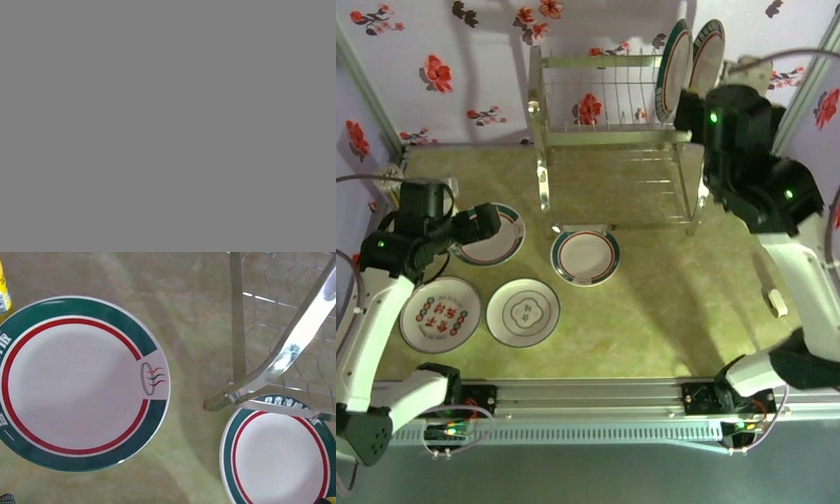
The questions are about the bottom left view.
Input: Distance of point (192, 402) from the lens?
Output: 38.8 cm.
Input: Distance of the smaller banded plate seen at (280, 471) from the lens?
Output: 39.1 cm.
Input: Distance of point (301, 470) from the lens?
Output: 40.0 cm.
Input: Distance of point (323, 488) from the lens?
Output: 39.5 cm.
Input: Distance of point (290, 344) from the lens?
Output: 25.5 cm.
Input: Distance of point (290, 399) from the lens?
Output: 41.9 cm.
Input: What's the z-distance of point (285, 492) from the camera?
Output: 38.3 cm.
